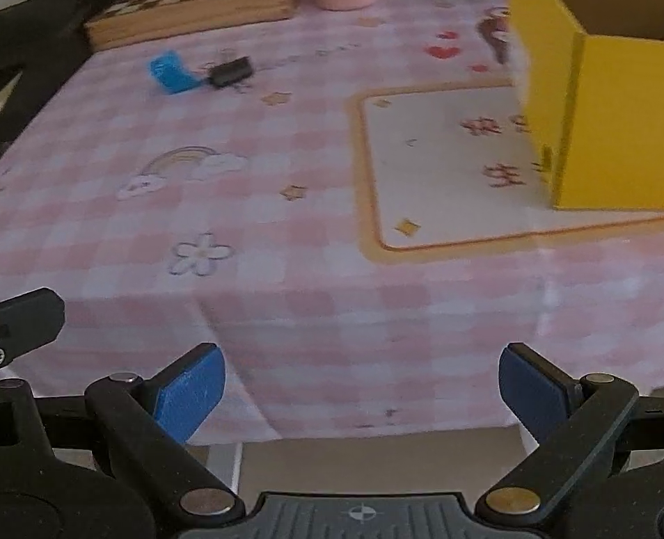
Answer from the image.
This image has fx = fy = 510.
[request] Does the point at (282, 462) or the point at (337, 110) sit farther from the camera? Tell me briefly.
[reply] The point at (282, 462), it's more distant.
[request] Distance of the point at (285, 12) from the lens? Tell me briefly.
[reply] Roughly 58.6 centimetres from the viewpoint.
[request] what's the real distance the point at (282, 462) to the point at (285, 12)
Tell me briefly.
[reply] Roughly 80.0 centimetres.
[request] Report the depth value at the point at (234, 421). Tell me briefly.
[reply] Roughly 40.3 centimetres from the viewpoint.
[request] How far is the point at (381, 319) from where the picture was taken? Tell me briefly.
[reply] It's roughly 29.5 centimetres from the lens.
[request] How much is the distance from the point at (381, 319) to the point at (207, 282)? Tell me briefly.
[reply] Around 10.2 centimetres.
